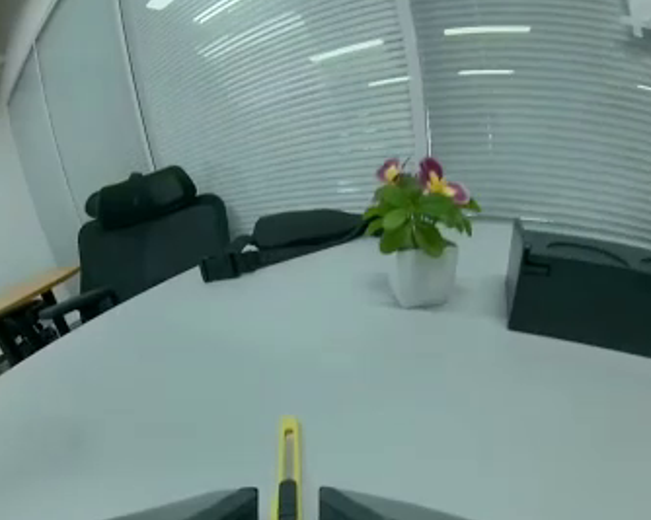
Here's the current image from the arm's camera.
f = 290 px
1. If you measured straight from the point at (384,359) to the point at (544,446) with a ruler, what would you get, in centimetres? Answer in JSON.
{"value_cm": 13.3}
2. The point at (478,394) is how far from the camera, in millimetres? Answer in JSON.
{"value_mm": 179}
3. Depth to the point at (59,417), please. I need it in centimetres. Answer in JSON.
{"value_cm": 18.2}
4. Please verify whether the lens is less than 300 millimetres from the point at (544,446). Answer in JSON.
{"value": true}
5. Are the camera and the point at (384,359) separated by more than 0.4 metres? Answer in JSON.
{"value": false}
